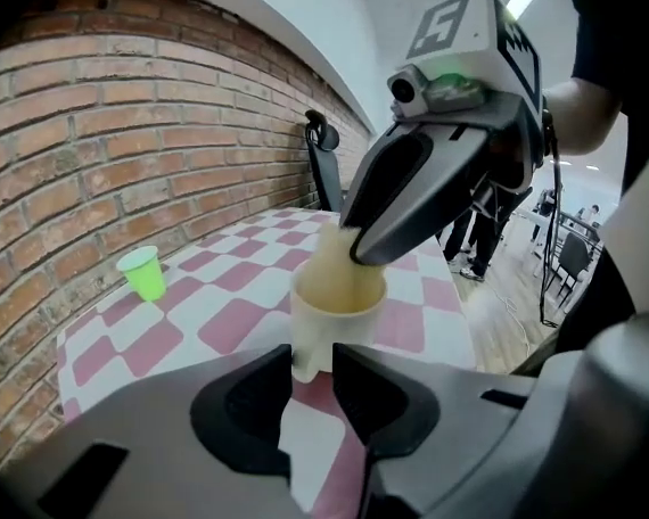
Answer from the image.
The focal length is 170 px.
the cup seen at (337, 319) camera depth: 4.6 in
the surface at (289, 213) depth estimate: 25.4 in
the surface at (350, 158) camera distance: 64.5 in
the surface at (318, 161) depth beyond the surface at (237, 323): 16.3 in
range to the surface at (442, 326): 8.4 in
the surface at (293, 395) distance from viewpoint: 5.4 in
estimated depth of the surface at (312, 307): 4.7 in
